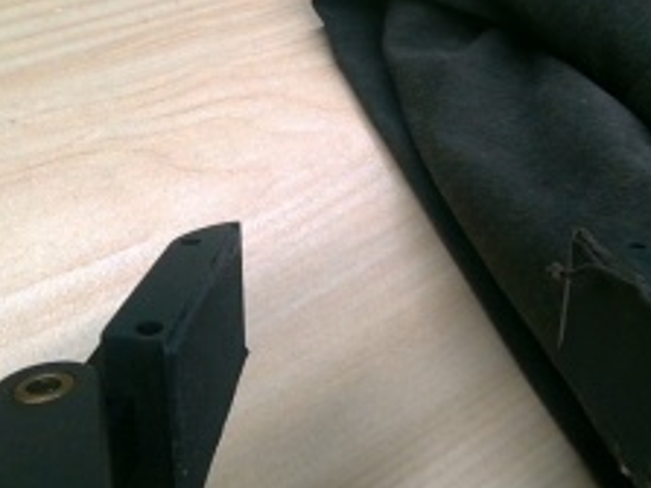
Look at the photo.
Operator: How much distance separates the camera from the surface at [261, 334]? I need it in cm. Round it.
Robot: 14 cm
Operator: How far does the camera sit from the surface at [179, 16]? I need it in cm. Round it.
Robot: 18 cm
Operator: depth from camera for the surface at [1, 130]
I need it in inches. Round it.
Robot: 6 in
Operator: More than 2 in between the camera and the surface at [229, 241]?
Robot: yep
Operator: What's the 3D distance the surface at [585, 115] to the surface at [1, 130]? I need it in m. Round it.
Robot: 0.14 m
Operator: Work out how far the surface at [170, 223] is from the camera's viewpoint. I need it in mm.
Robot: 151 mm
